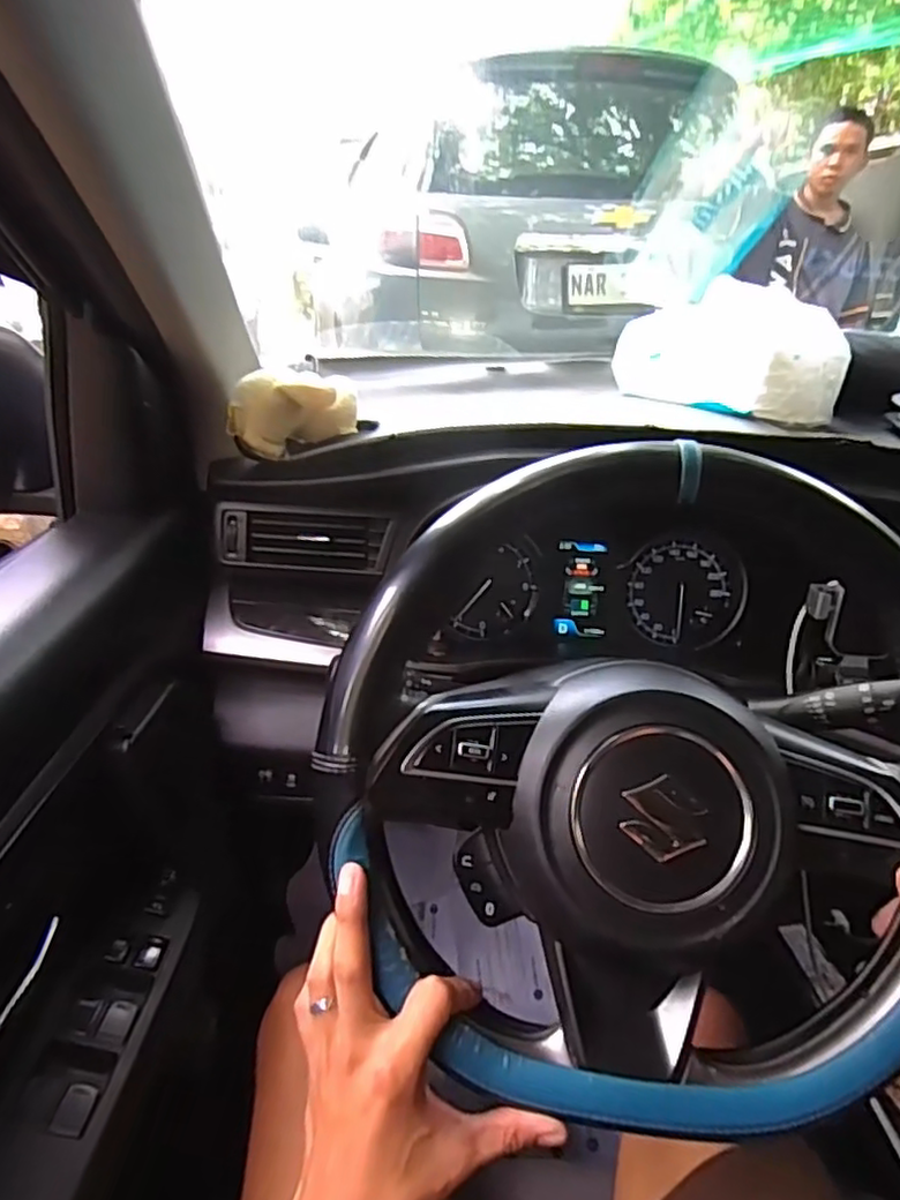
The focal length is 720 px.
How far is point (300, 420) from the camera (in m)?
0.580
